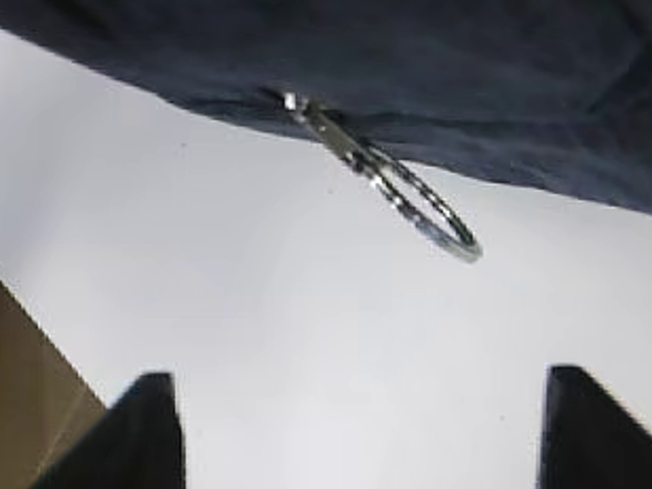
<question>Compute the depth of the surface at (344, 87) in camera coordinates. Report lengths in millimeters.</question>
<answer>131 millimeters</answer>
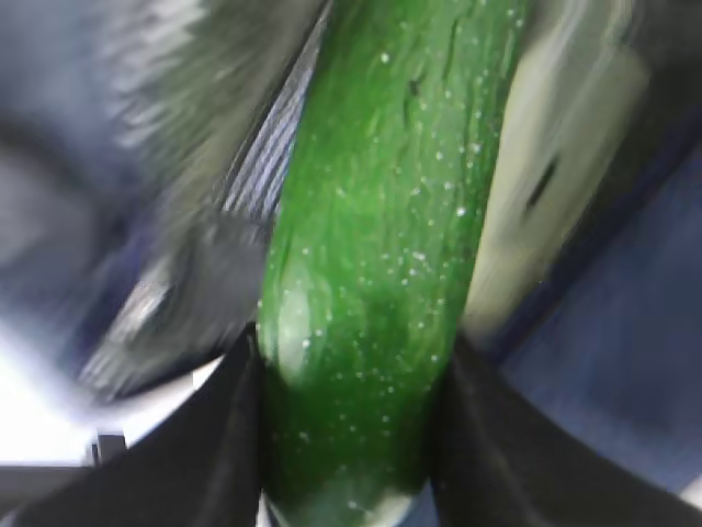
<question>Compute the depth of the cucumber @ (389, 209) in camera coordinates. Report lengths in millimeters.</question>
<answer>82 millimeters</answer>
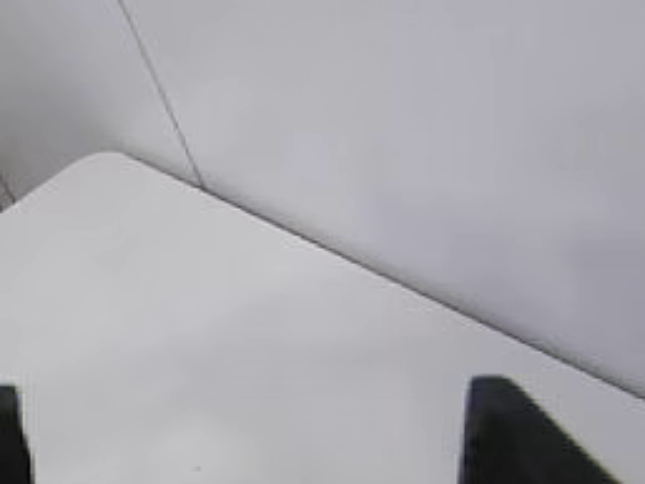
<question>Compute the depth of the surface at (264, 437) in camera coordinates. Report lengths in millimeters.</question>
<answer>596 millimeters</answer>
